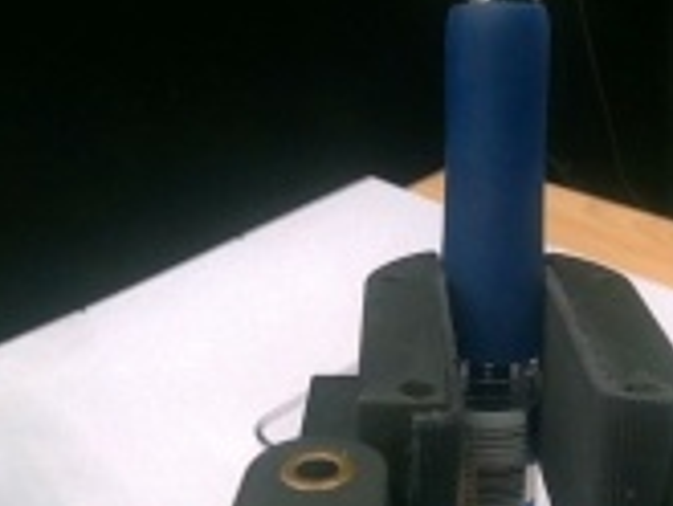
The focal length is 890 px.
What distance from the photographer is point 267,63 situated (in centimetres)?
114.4

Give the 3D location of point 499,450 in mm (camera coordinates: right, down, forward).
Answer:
(18, 21, 94)

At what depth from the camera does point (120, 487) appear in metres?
0.43

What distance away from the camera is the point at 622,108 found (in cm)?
157.2

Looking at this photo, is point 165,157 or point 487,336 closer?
point 487,336

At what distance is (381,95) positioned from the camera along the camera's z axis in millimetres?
1265

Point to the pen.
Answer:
(495, 169)

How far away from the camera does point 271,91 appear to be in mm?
1155

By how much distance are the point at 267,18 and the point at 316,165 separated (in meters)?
0.20

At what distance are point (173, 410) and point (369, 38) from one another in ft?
2.80

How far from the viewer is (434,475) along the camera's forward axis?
0.07 metres

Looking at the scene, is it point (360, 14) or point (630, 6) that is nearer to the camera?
point (360, 14)

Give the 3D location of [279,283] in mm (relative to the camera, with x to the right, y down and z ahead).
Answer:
(-37, 20, 595)

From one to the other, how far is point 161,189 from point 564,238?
1.996 feet

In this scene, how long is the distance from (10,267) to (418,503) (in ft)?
3.26

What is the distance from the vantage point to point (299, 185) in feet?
3.92

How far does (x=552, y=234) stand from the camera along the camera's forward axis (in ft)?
2.01

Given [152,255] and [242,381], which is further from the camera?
[152,255]
